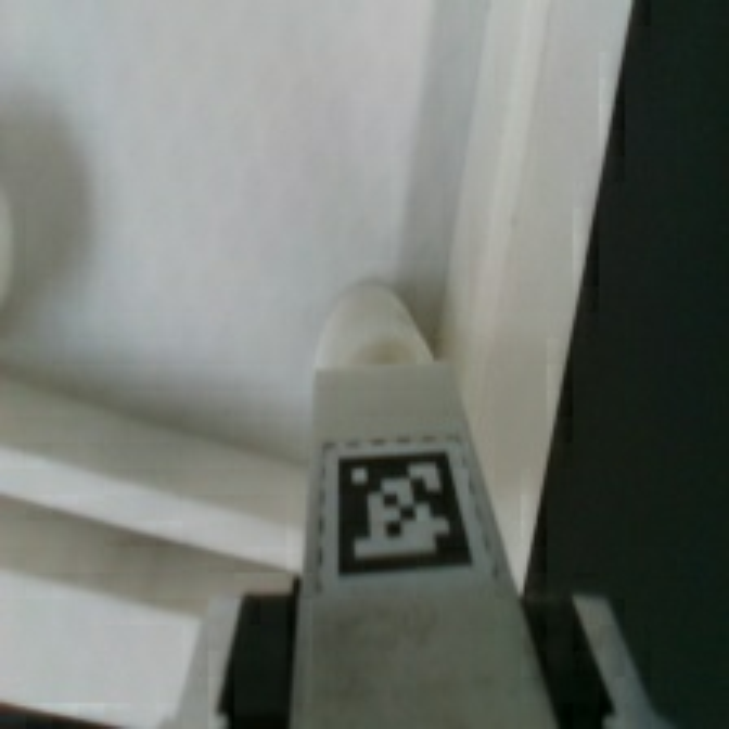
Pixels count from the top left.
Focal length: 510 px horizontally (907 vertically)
Does the surface at x=678, y=678 appear deeper in the image than the surface at x=388, y=317? Reply YES or NO.
YES.
Depth order question: does the surface at x=183, y=102 come after the surface at x=408, y=346 going away from the camera? Reply YES or NO.
YES.
Give me the depth of the surface at x=457, y=177. I need it in mm.
About 151 mm.
I need the actual distance from the surface at x=183, y=102 to the surface at x=388, y=317, not the on-screen one. I need it in mm.
About 66 mm.
